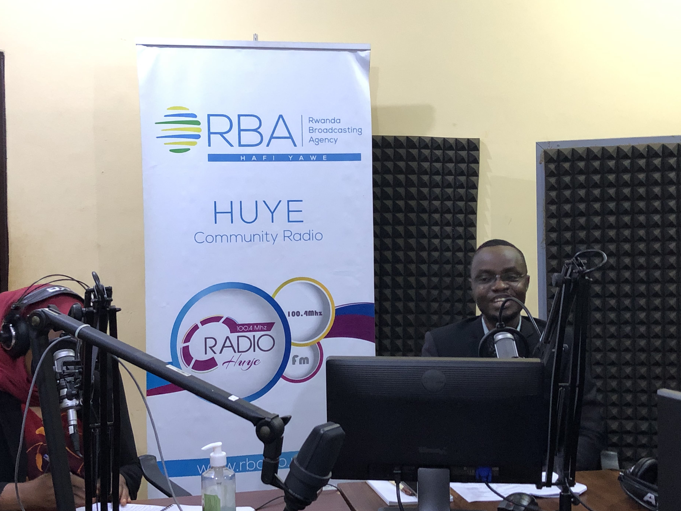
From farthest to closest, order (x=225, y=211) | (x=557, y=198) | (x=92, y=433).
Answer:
(x=557, y=198)
(x=225, y=211)
(x=92, y=433)

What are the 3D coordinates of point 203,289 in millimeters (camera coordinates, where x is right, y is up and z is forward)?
(-539, -134, 2571)

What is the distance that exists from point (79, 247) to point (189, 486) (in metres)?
1.15

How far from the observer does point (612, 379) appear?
119 inches

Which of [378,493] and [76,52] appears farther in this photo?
[76,52]

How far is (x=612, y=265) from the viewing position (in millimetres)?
3008

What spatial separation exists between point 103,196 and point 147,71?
25.5 inches

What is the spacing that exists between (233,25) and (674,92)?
7.07ft

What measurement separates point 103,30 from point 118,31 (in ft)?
0.21

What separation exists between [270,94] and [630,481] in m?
1.84

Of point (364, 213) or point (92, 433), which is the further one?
point (364, 213)

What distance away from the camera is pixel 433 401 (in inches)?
58.8

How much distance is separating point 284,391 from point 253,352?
0.20 m

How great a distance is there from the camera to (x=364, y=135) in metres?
2.68

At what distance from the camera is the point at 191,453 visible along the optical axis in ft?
8.25

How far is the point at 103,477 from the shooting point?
133 centimetres

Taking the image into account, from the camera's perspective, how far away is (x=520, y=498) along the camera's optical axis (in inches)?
63.8

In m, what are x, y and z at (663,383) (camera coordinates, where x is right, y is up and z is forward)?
(1.46, -0.58, 2.99)

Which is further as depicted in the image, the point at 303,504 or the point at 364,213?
the point at 364,213

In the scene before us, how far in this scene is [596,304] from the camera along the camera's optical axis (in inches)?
118

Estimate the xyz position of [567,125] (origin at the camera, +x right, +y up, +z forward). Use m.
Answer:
(1.10, 0.63, 3.22)

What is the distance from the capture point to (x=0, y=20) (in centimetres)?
283

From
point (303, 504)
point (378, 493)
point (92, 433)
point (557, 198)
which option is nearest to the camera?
point (303, 504)
